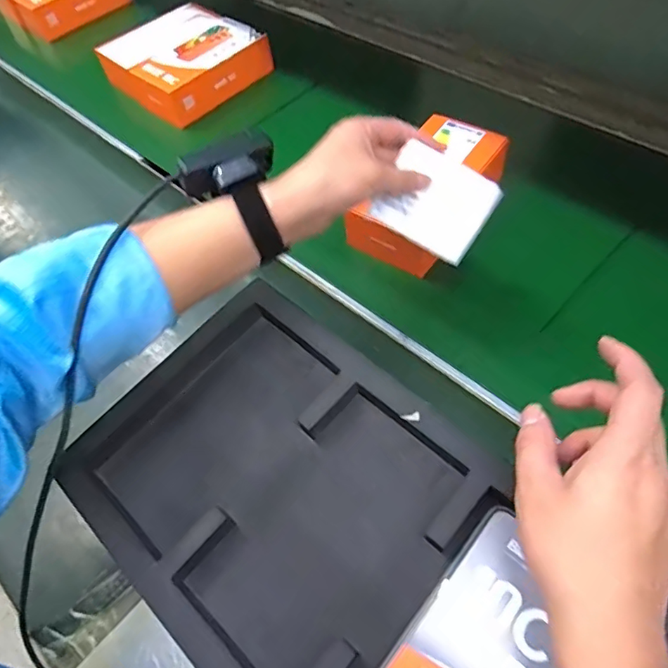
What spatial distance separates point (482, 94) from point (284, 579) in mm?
1157

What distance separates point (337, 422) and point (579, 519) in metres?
0.191

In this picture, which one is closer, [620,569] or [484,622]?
[620,569]

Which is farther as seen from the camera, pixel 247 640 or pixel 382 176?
pixel 382 176

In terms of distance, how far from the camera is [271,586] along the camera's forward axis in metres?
0.344

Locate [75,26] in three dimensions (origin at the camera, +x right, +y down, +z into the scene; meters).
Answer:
(-0.478, -0.569, 0.958)

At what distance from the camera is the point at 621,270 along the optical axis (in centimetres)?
71.1

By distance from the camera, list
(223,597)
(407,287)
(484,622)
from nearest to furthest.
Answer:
1. (484,622)
2. (223,597)
3. (407,287)

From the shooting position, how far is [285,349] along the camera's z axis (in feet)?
1.406

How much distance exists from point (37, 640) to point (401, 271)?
0.463m

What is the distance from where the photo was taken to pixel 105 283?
0.338 metres

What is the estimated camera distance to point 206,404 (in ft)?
1.382

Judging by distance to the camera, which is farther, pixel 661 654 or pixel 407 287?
pixel 407 287

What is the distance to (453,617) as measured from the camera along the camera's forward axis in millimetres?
308

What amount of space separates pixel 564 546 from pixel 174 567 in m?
0.238

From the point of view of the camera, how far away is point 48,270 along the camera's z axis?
1.050ft

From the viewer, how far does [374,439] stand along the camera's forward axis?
1.265 feet

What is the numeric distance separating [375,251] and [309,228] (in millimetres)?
182

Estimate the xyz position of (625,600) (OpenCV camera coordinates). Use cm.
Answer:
(12.6, 11.6, 22.4)

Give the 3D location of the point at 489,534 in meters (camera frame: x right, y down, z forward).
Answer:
(0.098, 0.126, 0.326)

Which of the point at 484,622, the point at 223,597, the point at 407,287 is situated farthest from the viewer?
the point at 407,287

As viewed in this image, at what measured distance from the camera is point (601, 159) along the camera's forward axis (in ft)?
4.121

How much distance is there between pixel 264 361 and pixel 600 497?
269 millimetres
